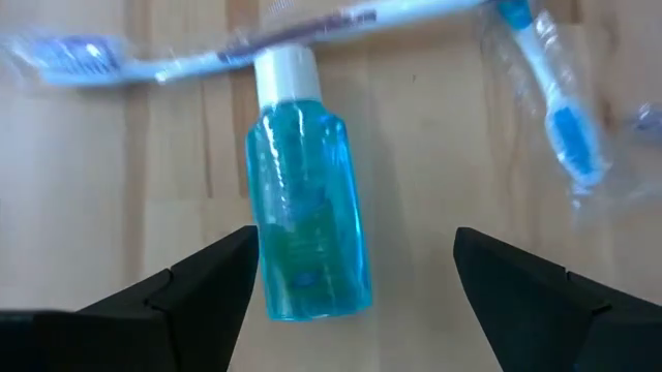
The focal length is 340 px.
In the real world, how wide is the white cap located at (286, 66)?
21 mm, roughly.
